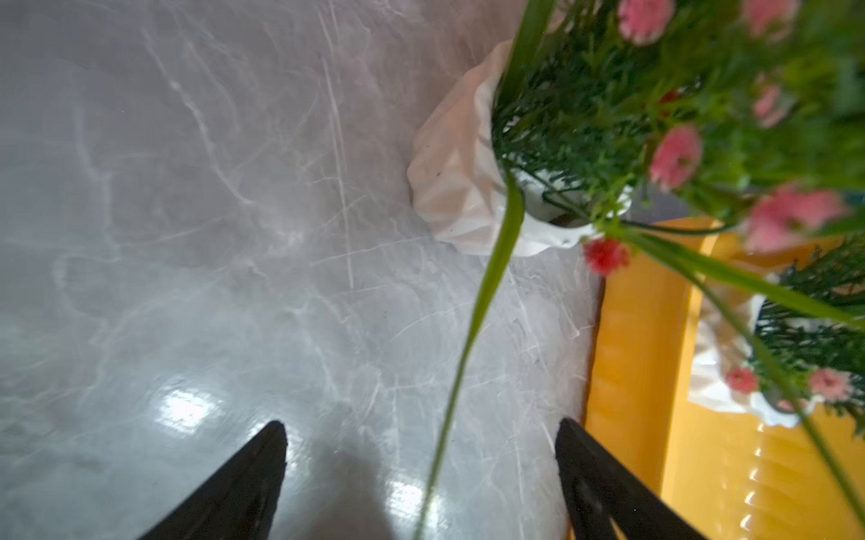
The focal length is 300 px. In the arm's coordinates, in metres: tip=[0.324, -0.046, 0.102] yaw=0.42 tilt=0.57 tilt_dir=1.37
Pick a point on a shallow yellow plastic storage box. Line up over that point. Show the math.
Shallow yellow plastic storage box: at (740, 475)
Where the gripper would land: (372, 355)
Error right in the picture: about 0.356 m
Error up in the picture: about -0.145 m
Picture right, in the arm's axes = (cos(yaw), sin(yaw)) = (cos(0.42), sin(0.42)) = (0.913, 0.408)
Picture up, in the arm's axes = (-sin(yaw), cos(yaw)) = (-0.408, 0.913)
Move = error right * picture right + error up * picture up = 0.356 * (0.913, 0.408) + (-0.145) * (-0.408, 0.913) = (0.384, 0.013) m
Goal = tip + move = (0.324, -0.046) + (0.384, 0.013) = (0.708, -0.033) m
Length of the move = sqrt(0.384^2 + 0.013^2) = 0.384 m
Lined up already (within 0.02 m)? 0.384 >= 0.02, so no
